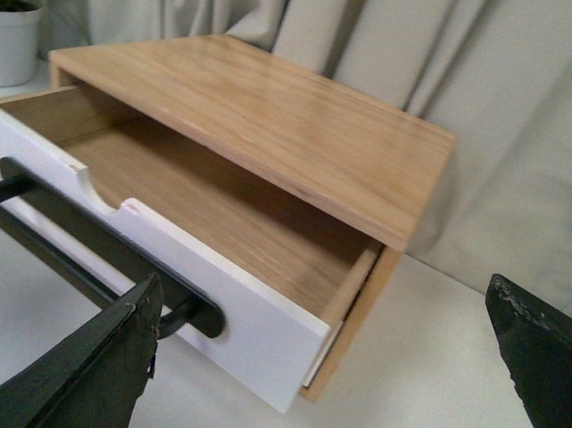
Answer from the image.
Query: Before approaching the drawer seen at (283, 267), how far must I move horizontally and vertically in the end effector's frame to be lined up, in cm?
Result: You'd move 1 cm left and 15 cm down.
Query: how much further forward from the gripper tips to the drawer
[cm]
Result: 18 cm.
